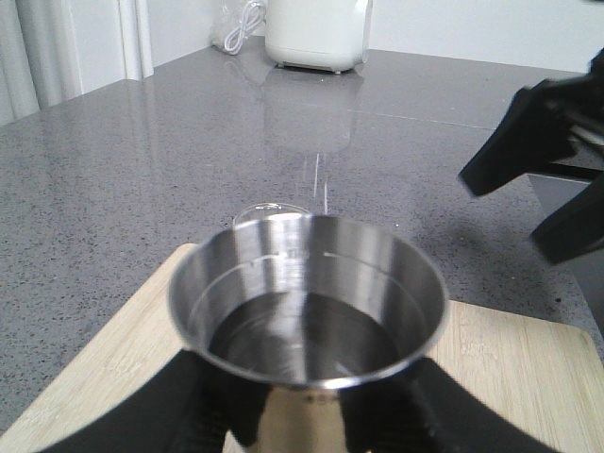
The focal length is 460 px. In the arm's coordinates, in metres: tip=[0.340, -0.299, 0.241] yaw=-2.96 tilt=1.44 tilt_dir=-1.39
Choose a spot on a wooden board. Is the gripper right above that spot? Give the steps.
Wooden board: pixel (535, 370)
Where the gripper would land: (300, 339)
Offset right in the picture ≈ 0.136 m
Offset up in the picture ≈ 0.101 m (measured in the arm's xy plane; from this camera angle, the point appears below the landing spot)
Picture right, in the arm's axes = (cos(yaw), sin(yaw)) = (cos(-2.96), sin(-2.96)) = (-0.984, -0.181)
Picture up, in the arm's axes = (-sin(yaw), cos(yaw)) = (0.181, -0.984)
Move = offset right × picture right + offset up × picture up = 0.136 × (-0.984, -0.181) + 0.101 × (0.181, -0.984) = (-0.116, -0.124) m
Target = tip + move = (0.340, -0.299) + (-0.116, -0.124) = (0.224, -0.423) m
Length of the move = √((-0.116)² + (-0.124)²) = 0.170 m
Lined up (within 0.02 m)? 0.170 ≥ 0.02, so no
